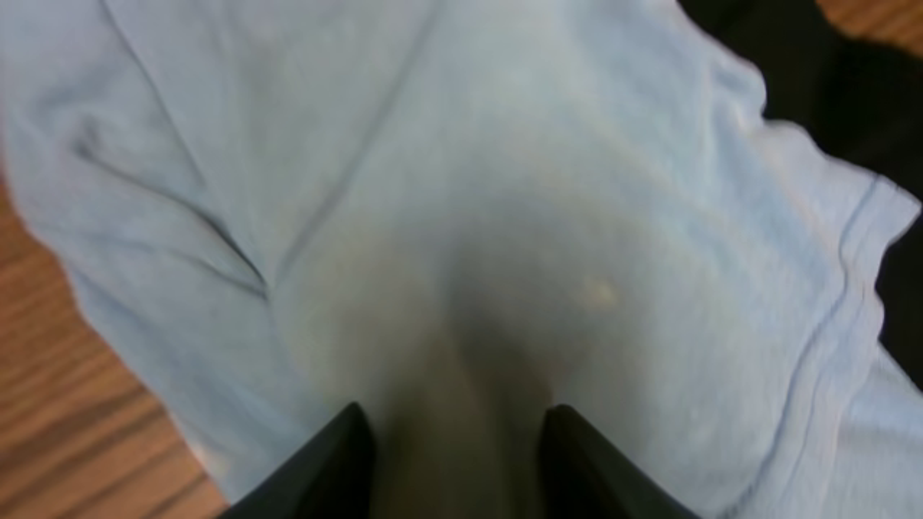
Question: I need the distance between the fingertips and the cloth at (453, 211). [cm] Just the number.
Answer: 4.9

